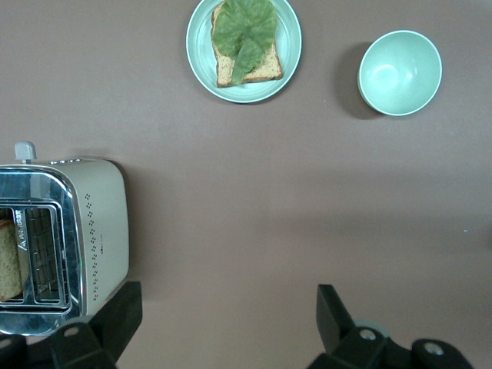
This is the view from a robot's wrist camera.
the toaster at (65, 205) side relative to gripper (left/right) = left
the toaster at (65, 205) ahead of fingertips along the approach axis = 9.4 inches
Image up/down needed from the gripper's centerline for the toaster at (65, 205) = up
